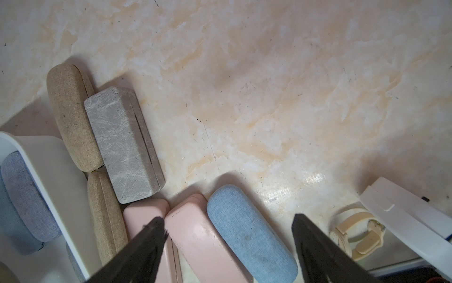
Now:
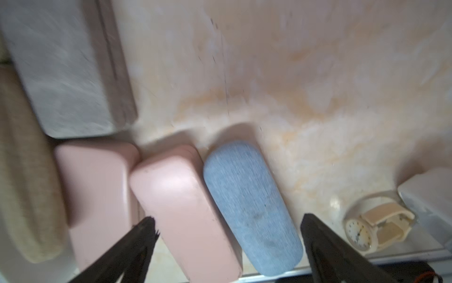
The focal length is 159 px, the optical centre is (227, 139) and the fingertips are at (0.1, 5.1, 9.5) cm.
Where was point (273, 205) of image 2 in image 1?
[257, 227]
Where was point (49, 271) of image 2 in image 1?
out of view
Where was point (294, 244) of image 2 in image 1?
[284, 258]
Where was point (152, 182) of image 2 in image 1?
[176, 223]
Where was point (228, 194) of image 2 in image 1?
[224, 223]
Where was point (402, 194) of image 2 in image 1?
[362, 204]
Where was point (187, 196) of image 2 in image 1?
[199, 229]
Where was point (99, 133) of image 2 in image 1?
[145, 196]
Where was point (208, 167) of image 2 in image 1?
[208, 207]
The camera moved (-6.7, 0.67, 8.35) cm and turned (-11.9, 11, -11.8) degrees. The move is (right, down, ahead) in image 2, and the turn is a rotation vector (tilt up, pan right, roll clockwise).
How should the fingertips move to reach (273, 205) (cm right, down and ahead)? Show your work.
Same point in image 1: (257, 227)
Lens distortion: small
With the camera's turn undone = (257, 227) rotated by (11.9, -11, 11.8) degrees = (211, 188)
Disparity in x = 211 − 273 = -62 px
Pixels from centre = 211 − 227 = -16 px
Depth = (focal length × move right − pixels from centre × move ahead) / disparity = (159 × (-6.7) − (-16) × 8.35) / (-62) = (-1065.3 − (-133.6)) / (-62) = -931.7 / (-62) = 15.0 cm
Right of the camera ≈ 4.4 cm
Down from the camera ≈ 5.9 cm
Offset = (right, down, depth) − fingertips = (4.4, 5.9, 15.0) − (0.1, 5.1, 9.5) = (4.3, 0.8, 5.5) cm
Between the fingers? no
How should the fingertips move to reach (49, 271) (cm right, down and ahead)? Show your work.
Same point in image 1: out of view, so can't triangulate
Depth ≈ 17.0 cm
Right of the camera ≈ -19.1 cm
Down from the camera ≈ 13.2 cm
Offset = (right, down, depth) − fingertips = (-19.1, 13.2, 17.0) − (0.1, 5.1, 9.5) = (-19.2, 8.1, 7.5) cm
Between the fingers? no
